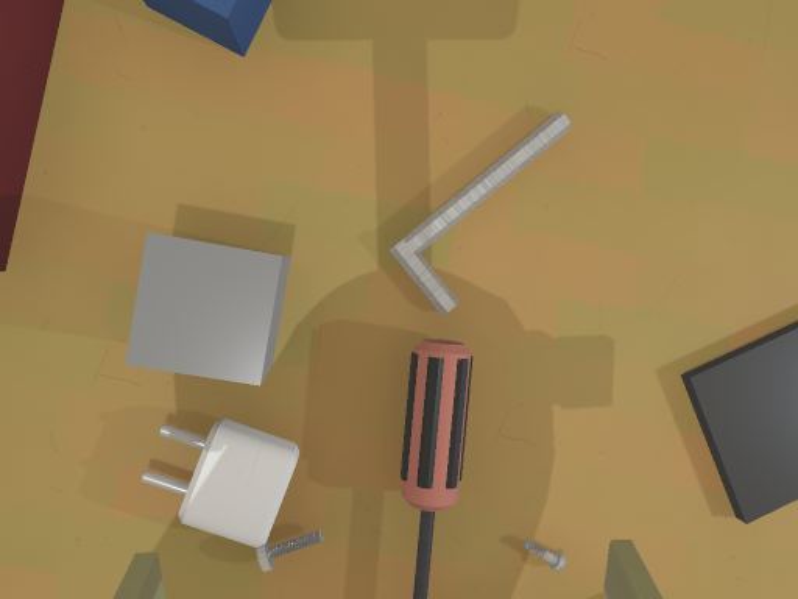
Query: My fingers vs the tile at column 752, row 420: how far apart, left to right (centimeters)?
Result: right 15.6 centimeters
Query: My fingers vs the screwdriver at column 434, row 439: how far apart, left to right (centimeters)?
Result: right 1.9 centimeters
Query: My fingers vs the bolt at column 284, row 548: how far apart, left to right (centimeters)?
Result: left 4.0 centimeters
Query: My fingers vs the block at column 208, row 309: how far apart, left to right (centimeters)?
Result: left 5.7 centimeters
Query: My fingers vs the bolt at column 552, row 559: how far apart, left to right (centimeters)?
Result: right 7.0 centimeters
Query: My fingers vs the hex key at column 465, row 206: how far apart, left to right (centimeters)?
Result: right 3.3 centimeters
